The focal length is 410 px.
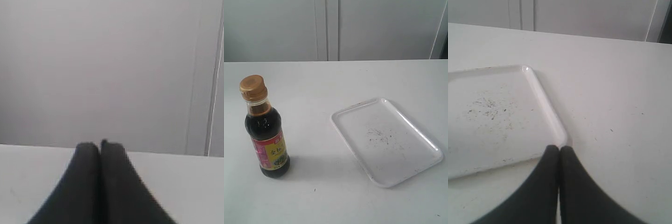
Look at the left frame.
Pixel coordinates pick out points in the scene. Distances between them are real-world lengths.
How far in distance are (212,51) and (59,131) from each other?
1.666 feet

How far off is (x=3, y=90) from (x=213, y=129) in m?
0.625

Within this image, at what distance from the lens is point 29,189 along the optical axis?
0.637m

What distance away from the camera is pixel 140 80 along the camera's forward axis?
1189 millimetres

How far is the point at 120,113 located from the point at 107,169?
1127 millimetres

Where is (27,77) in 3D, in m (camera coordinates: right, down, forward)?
(-0.248, -0.100, 1.196)

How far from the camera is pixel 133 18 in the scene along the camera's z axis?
1.131 metres

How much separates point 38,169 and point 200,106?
64.2cm

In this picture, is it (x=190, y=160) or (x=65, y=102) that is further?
(x=65, y=102)

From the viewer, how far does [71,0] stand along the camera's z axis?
1.120 meters

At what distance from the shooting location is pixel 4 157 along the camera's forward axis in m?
0.723

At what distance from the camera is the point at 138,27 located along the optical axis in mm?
1138

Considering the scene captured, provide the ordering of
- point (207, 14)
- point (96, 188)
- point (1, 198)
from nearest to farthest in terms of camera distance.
point (96, 188)
point (1, 198)
point (207, 14)

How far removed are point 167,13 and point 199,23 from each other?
0.303 ft

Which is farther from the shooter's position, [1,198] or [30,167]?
[30,167]

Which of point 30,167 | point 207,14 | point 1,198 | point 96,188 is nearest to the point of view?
point 96,188

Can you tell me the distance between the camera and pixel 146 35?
1.145m

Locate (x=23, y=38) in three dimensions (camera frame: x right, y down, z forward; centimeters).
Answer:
(-25.5, -21.0, 115.7)

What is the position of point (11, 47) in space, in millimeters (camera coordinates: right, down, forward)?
(-292, -187, 1166)

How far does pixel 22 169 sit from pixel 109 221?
2.060ft

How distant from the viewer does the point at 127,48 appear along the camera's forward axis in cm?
116.0

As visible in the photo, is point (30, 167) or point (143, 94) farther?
point (143, 94)

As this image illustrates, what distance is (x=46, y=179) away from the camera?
2.183ft
